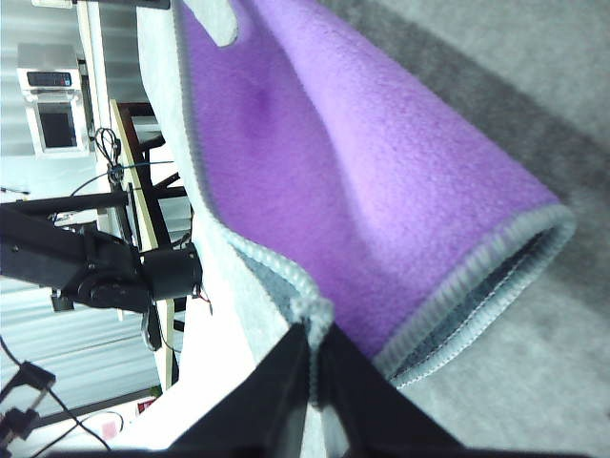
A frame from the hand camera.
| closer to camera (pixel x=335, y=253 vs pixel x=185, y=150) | pixel x=335, y=253 |
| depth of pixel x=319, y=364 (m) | 0.106 |
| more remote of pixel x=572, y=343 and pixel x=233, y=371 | pixel x=233, y=371 |
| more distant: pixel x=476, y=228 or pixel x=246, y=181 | pixel x=246, y=181 |
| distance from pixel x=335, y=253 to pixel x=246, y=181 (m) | 0.056 |
